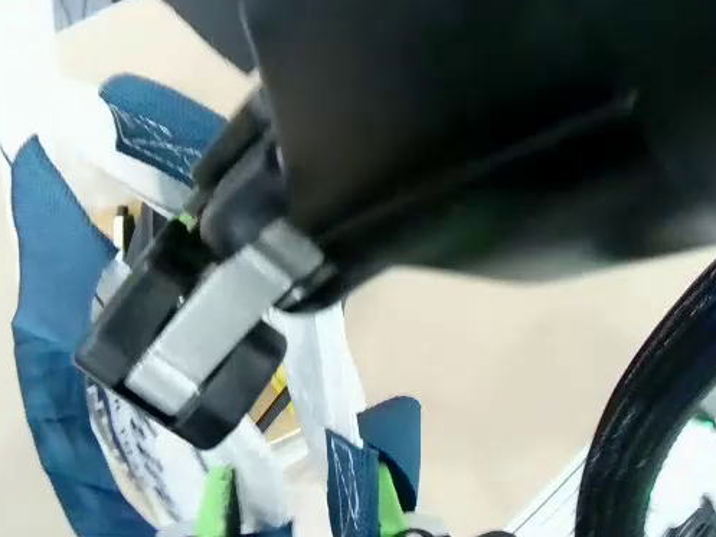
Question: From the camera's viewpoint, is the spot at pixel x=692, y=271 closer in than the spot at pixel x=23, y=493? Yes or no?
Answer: no

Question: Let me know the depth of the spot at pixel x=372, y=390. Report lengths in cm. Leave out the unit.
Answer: 41.1

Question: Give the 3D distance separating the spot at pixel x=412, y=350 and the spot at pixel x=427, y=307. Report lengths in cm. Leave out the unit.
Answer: 3.7

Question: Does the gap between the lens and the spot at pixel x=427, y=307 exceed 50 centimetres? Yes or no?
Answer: no

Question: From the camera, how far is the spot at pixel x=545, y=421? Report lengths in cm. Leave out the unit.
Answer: 44.4

